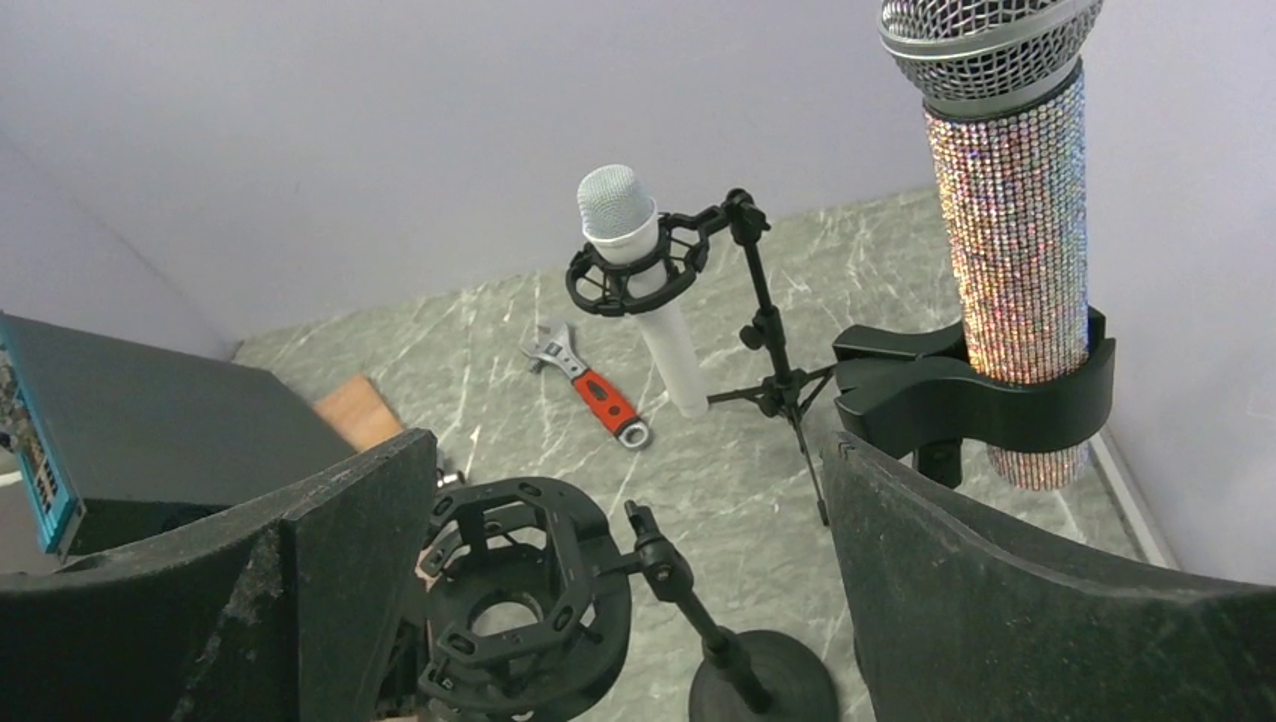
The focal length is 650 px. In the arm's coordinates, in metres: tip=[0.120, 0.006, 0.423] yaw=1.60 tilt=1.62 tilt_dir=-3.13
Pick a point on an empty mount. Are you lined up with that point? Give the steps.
Empty mount: at (519, 602)
Going straight down, the gripper lands: below the picture
Offset right in the picture ≈ -0.110 m
Offset up in the picture ≈ 0.037 m
Picture right, in the arm's axes = (cos(yaw), sin(yaw)) = (cos(1.60), sin(1.60)) = (-0.029, 1.000)
Picture up, in the arm's axes = (-sin(yaw), cos(yaw)) = (-1.000, -0.029)
Move = offset right · picture right + offset up · picture up = -0.110 · (-0.029, 1.000) + 0.037 · (-1.000, -0.029) = (-0.034, -0.111) m
Goal = tip + move = (0.120, 0.006) + (-0.034, -0.111) = (0.086, -0.105) m
Distance to move = √((-0.034)² + (-0.111)²) = 0.116 m
Lined up (within 0.02 m)? 0.116 ≥ 0.02, so no
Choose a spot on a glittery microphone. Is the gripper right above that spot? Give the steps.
Glittery microphone: at (1014, 226)
Going straight down, the gripper lands: below the picture
Offset right in the picture ≈ 0.109 m
Offset up in the picture ≈ 0.069 m
Picture right, in the arm's axes = (cos(yaw), sin(yaw)) = (cos(1.60), sin(1.60)) = (-0.029, 1.000)
Picture up, in the arm's axes = (-sin(yaw), cos(yaw)) = (-1.000, -0.029)
Move = offset right · picture right + offset up · picture up = 0.109 · (-0.029, 1.000) + 0.069 · (-1.000, -0.029) = (-0.072, 0.107) m
Goal = tip + move = (0.120, 0.006) + (-0.072, 0.107) = (0.048, 0.113) m
Distance to move = √((-0.072)² + 0.107²) = 0.129 m
Lined up (within 0.02 m)? 0.129 ≥ 0.02, so no
